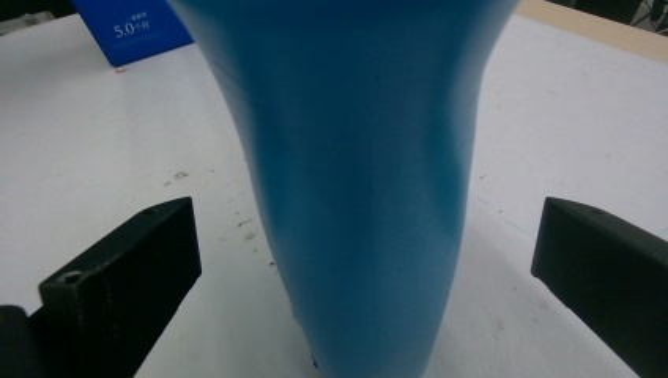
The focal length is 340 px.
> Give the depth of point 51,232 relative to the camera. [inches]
7.9 inches
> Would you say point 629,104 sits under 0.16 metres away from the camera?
no
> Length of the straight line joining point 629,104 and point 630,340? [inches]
8.9 inches
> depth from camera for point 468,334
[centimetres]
14.0 centimetres
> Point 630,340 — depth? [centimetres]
6.9 centimetres
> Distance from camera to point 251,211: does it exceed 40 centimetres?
no
